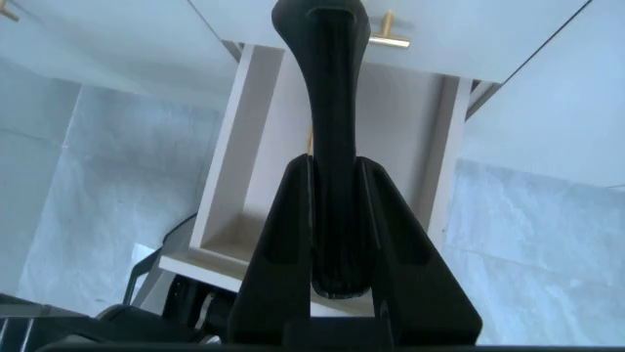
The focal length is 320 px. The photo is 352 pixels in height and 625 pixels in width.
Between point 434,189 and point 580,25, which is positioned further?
point 434,189

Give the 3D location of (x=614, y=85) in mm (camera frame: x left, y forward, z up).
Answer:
(-385, 399, 113)

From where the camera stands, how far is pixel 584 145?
63.0 cm

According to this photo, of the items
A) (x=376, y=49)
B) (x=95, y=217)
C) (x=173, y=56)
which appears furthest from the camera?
(x=95, y=217)

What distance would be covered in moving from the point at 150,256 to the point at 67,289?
35.1cm

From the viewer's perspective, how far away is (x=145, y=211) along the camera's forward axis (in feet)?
3.640

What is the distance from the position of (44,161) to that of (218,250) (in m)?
0.960

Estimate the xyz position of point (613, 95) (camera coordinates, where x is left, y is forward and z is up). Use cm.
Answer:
(-40.9, 42.5, 10.7)

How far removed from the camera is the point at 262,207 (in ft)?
2.053

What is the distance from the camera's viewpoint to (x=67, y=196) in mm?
1157

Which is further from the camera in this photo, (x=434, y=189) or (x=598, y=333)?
(x=598, y=333)

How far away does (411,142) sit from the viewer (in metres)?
0.604

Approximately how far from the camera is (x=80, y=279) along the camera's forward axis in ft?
3.715

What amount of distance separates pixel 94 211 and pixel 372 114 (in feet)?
3.495

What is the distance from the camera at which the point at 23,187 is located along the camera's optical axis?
40.97 inches

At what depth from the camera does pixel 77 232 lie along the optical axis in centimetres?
114.4

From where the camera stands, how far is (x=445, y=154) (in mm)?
464

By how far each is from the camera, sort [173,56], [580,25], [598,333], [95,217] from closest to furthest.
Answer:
[580,25], [173,56], [598,333], [95,217]

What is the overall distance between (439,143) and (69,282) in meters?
1.317

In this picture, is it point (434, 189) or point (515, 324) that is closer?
point (434, 189)

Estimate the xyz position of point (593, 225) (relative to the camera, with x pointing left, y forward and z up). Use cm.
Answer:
(-76.4, 85.0, -13.6)

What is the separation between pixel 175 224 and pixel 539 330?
44.73 inches

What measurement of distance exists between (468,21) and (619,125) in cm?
40.5
